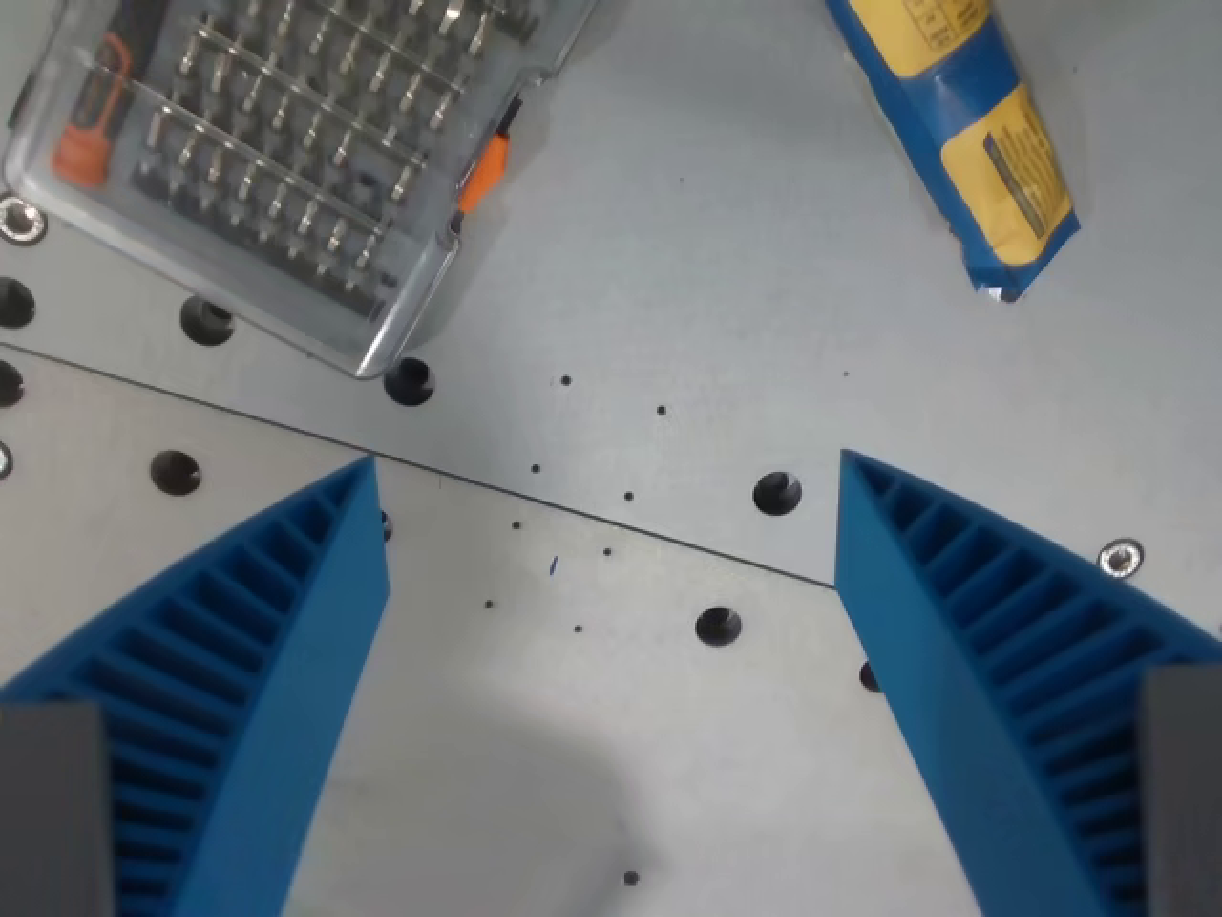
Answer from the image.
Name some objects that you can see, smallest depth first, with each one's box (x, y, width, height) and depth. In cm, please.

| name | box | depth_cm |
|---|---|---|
| blue and yellow packet | [827, 0, 252, 302] | 34.0 |
| clear plastic screwdriver set | [6, 0, 588, 376] | 36.0 |

